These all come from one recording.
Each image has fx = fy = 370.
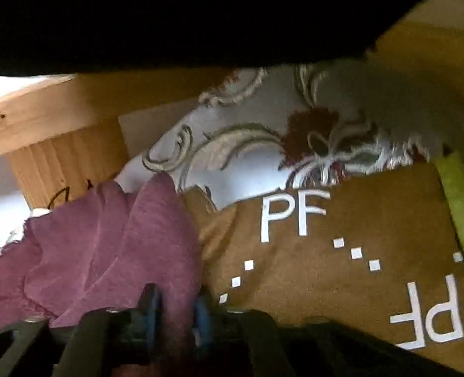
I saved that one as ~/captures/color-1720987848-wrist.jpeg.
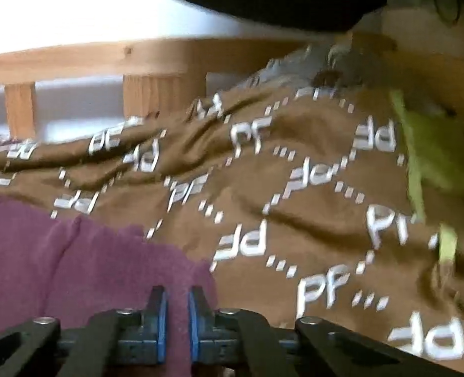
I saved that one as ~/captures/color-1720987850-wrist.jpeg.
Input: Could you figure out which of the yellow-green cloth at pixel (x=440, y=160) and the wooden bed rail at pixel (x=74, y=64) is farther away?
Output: The wooden bed rail
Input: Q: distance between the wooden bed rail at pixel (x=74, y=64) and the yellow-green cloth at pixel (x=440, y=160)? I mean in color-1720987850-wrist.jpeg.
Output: 0.470 m
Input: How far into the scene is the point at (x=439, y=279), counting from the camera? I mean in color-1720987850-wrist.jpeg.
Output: 0.166 m
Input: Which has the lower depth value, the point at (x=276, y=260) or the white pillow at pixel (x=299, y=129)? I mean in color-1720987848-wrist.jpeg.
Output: The point at (x=276, y=260)
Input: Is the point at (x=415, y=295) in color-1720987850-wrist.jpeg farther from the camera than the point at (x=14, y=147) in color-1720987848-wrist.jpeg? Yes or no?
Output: No
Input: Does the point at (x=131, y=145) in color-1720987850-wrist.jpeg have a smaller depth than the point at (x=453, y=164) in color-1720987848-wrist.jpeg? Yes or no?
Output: No
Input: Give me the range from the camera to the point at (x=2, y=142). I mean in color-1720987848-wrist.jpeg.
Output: 0.320 m
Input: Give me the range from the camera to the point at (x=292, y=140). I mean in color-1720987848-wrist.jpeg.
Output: 0.210 m
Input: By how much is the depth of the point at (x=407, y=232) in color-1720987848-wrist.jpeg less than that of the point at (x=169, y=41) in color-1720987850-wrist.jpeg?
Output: 0.344 m
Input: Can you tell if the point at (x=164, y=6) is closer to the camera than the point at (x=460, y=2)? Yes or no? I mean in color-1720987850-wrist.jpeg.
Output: No
